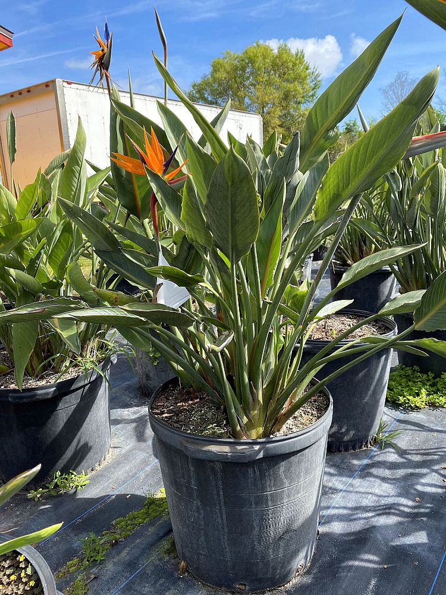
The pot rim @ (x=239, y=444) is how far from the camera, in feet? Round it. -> 5 ft
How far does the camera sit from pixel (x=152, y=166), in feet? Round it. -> 4 ft
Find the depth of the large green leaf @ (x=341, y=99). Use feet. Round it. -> 5 ft
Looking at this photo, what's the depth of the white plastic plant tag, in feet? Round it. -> 5 ft
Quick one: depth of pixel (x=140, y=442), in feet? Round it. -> 8 ft
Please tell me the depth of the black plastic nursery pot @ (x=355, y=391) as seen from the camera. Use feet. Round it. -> 7 ft
